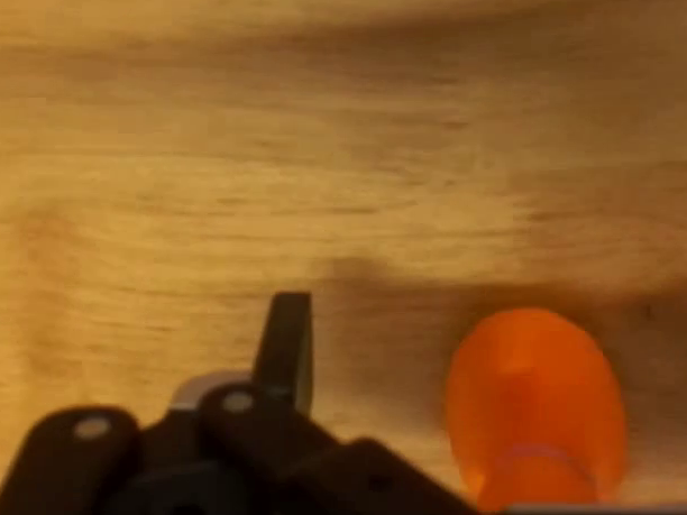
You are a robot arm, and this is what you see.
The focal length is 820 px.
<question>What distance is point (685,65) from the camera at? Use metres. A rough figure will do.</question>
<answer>Approximately 0.16 metres</answer>
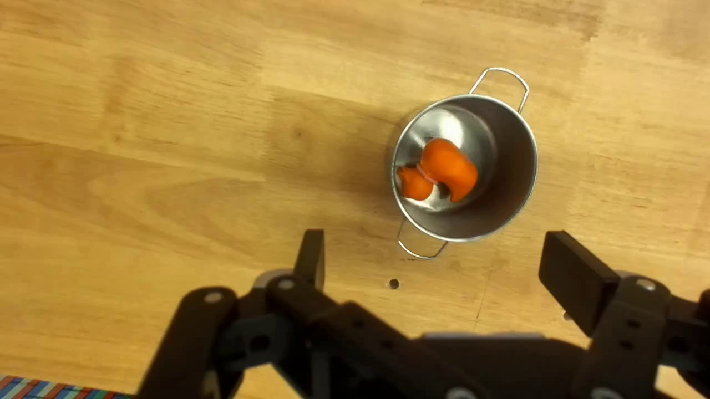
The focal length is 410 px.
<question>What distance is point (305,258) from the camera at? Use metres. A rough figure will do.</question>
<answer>Approximately 0.13 metres</answer>
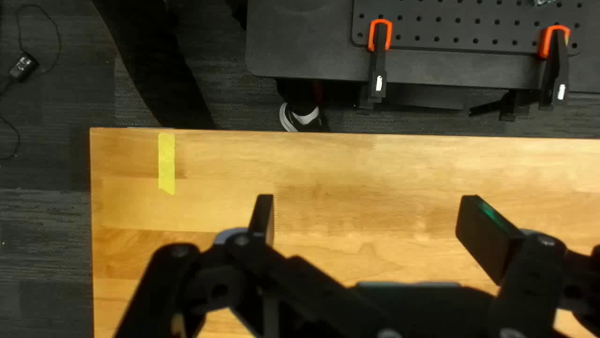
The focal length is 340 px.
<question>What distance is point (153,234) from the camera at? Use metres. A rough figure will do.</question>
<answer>Approximately 0.52 metres</answer>
